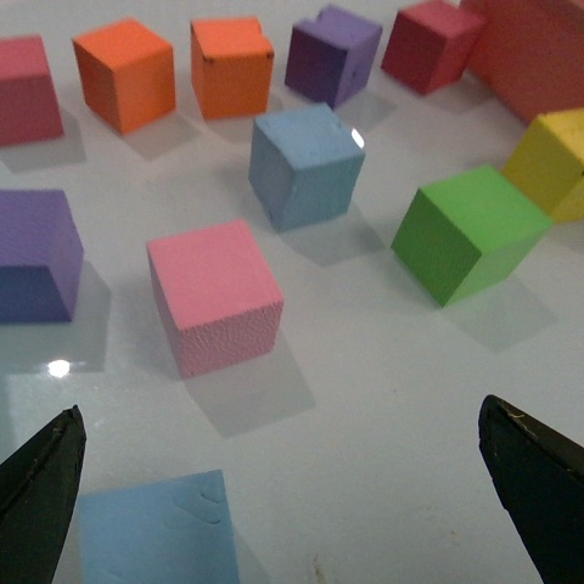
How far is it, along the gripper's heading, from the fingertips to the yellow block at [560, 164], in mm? approx. 267 mm
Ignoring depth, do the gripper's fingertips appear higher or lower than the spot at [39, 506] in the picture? higher
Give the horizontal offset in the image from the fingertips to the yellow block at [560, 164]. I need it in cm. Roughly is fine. right: 23 cm
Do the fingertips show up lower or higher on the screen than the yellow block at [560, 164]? lower
